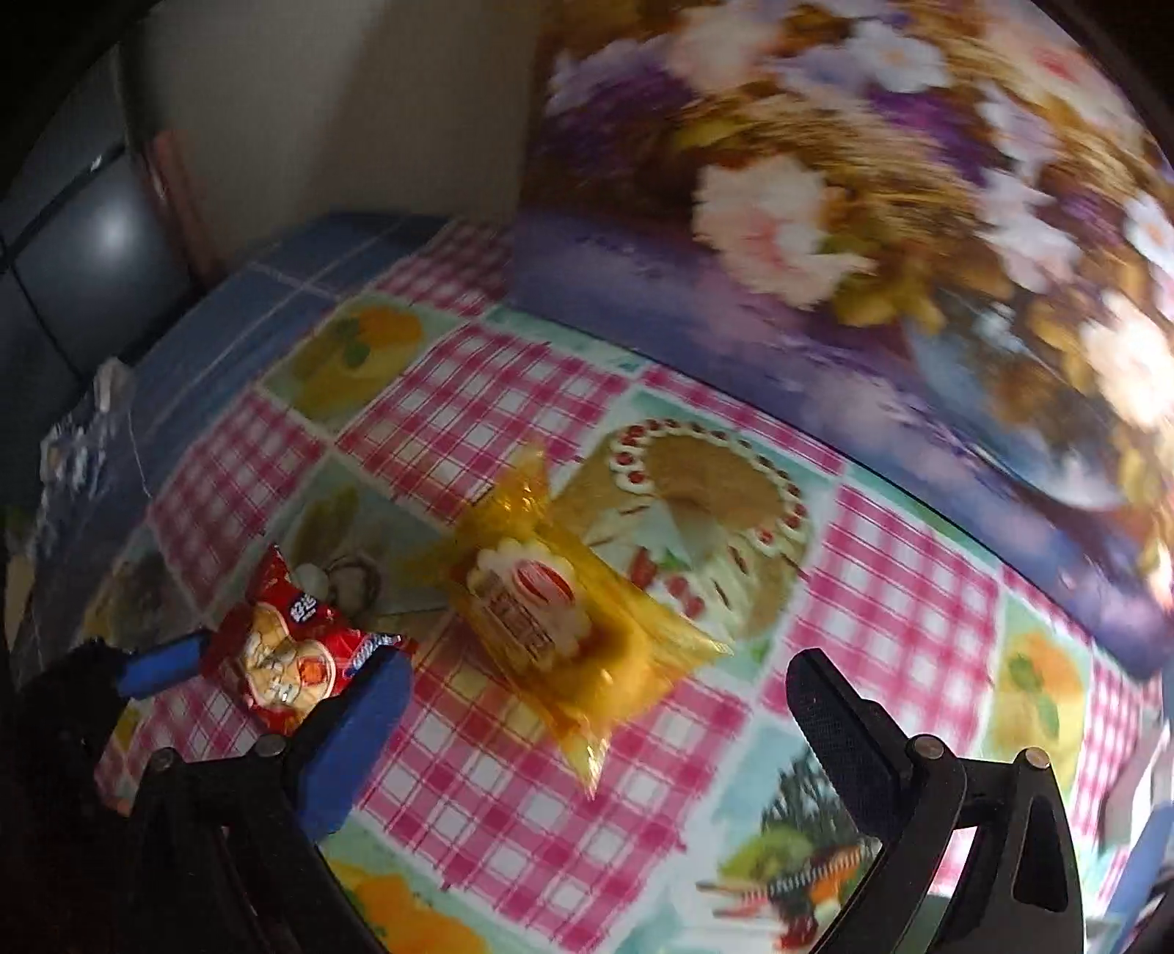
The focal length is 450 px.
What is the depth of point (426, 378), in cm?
24.8
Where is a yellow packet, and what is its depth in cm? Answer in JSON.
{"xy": [585, 643], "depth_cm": 13.1}
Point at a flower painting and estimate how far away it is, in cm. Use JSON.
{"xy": [764, 197], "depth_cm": 16.0}
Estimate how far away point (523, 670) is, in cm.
13.1
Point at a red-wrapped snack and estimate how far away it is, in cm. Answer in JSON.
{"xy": [287, 650], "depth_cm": 13.2}
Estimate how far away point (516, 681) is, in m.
0.132
